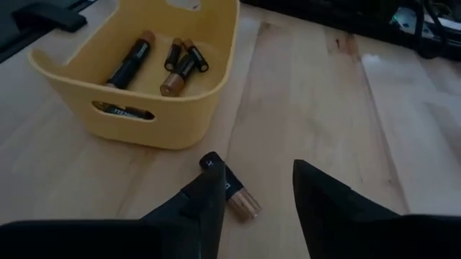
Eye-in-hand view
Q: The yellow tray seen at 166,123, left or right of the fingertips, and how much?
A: Left by 1.9 inches
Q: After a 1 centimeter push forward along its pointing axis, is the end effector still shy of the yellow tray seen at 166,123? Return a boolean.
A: True
